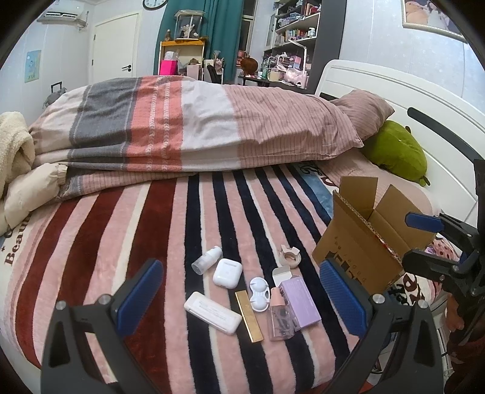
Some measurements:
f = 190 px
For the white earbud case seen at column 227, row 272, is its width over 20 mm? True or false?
True.
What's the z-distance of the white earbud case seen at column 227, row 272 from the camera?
299 mm.
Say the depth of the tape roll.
349 mm.
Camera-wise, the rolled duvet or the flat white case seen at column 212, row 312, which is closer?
The flat white case.
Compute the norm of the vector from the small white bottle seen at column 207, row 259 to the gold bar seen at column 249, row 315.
119 mm.
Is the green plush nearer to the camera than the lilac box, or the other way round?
The lilac box.
